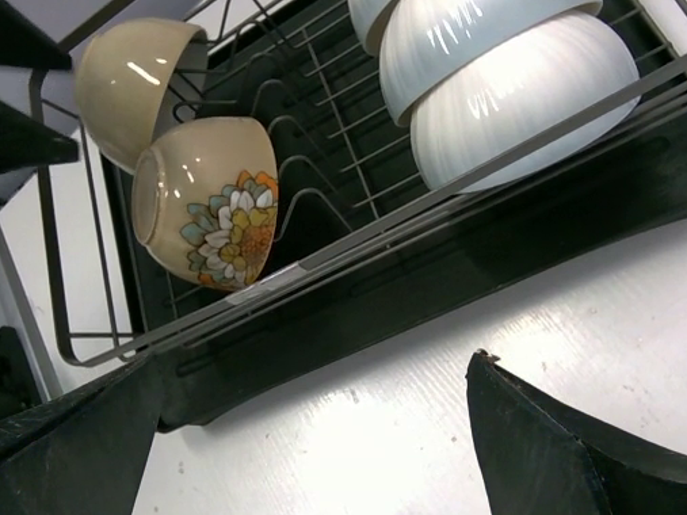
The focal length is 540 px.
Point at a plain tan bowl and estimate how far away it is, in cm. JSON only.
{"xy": [128, 90], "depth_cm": 33.3}
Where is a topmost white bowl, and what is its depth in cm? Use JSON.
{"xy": [369, 21], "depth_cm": 29.7}
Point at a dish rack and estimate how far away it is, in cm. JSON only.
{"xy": [366, 208], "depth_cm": 38.1}
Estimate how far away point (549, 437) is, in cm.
9.2
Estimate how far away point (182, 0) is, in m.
0.579
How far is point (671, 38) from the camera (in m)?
0.331
